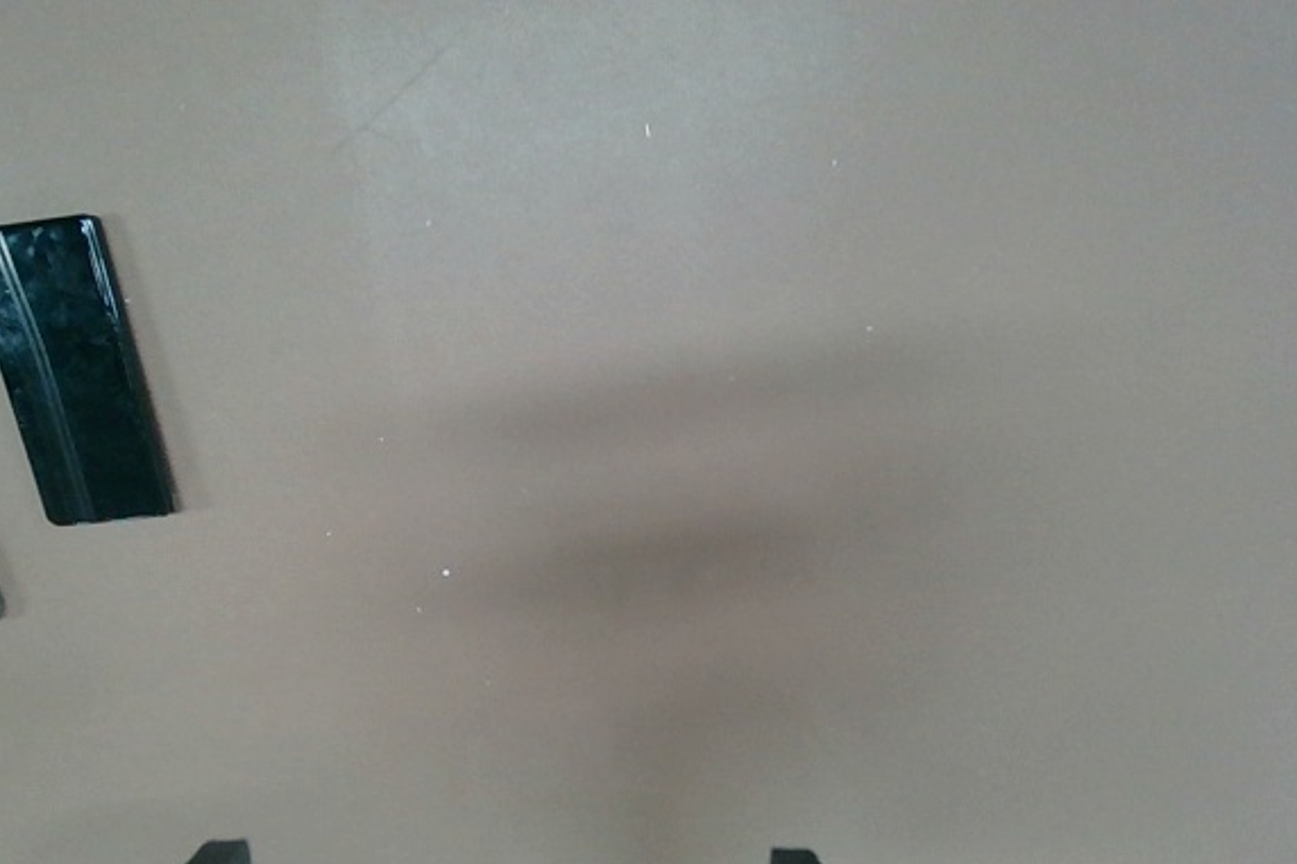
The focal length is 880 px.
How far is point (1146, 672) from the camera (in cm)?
49.6
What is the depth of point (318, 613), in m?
0.510
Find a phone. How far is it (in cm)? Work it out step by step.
Pixel: (39, 273)
Endpoints: (27, 223), (110, 520)
Size in pixels = √((110 - 27)² + (520 - 223)²) = 308 px
Actual size ≈ 15.7 cm
Distance from the camera = focal length × actual size / size in pixels = 880 × 15.7 / 308 = 44.9 cm
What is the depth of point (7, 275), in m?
0.442
